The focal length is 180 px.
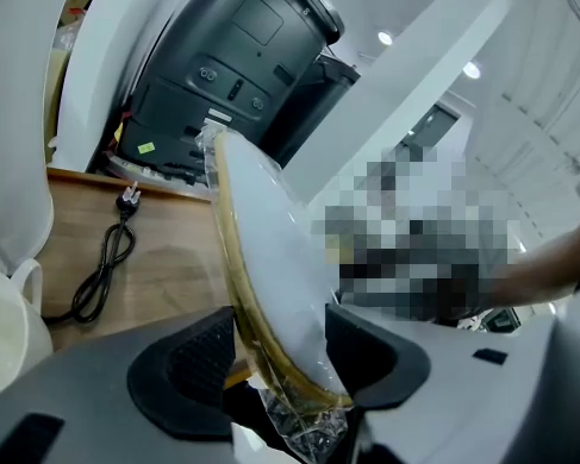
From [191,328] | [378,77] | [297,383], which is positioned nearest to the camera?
[191,328]

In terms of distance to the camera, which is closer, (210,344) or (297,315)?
(210,344)

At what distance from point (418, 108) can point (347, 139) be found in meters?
0.342

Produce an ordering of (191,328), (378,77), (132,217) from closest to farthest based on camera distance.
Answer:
1. (191,328)
2. (132,217)
3. (378,77)

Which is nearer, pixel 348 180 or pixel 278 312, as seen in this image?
pixel 278 312

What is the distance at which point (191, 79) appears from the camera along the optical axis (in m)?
0.422

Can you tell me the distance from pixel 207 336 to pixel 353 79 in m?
1.189

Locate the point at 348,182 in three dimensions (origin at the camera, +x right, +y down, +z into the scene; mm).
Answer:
(254, -213, 740)

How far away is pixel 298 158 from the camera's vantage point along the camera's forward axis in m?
0.774

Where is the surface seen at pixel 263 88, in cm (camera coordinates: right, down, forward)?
(-9.9, -56.2, 57.7)

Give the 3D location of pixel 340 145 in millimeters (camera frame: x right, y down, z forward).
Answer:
(198, -337, 646)

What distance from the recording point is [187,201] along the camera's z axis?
0.285 metres

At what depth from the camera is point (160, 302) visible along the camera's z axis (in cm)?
17.3

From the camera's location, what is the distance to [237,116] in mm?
616

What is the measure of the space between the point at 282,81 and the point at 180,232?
0.717m

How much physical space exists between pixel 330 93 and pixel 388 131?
0.483 m

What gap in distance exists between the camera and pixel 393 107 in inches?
20.10

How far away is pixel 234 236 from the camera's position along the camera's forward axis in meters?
0.104

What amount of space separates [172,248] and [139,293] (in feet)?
0.255

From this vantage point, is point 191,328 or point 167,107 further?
point 167,107

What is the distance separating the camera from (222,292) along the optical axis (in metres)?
0.238

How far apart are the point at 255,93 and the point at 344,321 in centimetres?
78.2

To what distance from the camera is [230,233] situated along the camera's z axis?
0.104 metres
